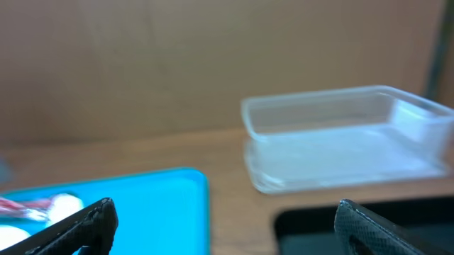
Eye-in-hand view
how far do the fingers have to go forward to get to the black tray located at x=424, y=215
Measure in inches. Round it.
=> 6 in
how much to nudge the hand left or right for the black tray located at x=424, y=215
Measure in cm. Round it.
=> right 25 cm
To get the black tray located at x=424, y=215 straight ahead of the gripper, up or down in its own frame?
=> down
